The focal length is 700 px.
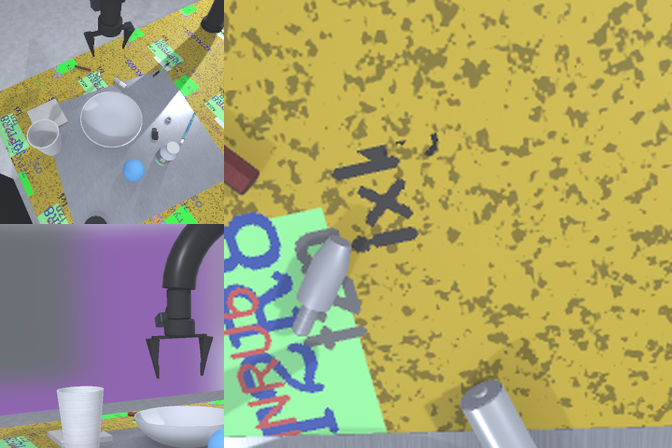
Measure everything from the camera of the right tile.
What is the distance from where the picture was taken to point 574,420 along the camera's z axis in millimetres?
219

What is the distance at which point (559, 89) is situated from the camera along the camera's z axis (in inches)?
7.51

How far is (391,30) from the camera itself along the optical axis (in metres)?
0.187

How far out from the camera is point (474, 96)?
192 mm

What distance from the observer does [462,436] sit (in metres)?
0.221

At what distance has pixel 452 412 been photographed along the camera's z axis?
0.717 feet

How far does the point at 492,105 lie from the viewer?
7.57 inches
